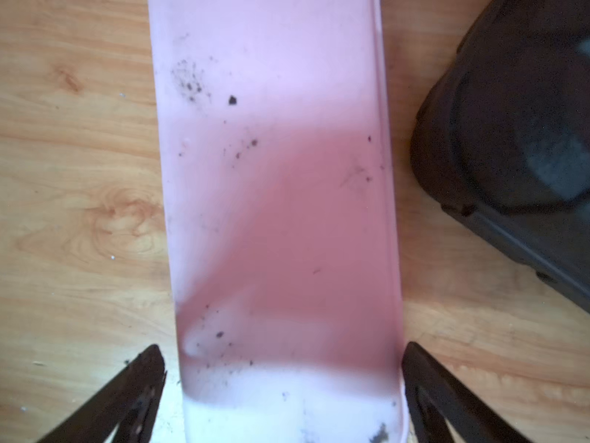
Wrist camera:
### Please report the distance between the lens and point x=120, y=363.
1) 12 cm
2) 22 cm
1)

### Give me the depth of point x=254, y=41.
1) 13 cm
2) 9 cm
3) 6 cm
2)

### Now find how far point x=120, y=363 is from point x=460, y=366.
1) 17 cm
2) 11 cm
1)

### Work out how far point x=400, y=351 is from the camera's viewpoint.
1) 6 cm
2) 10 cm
2)

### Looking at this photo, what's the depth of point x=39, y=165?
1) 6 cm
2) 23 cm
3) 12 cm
3)

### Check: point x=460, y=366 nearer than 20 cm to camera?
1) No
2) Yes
2)

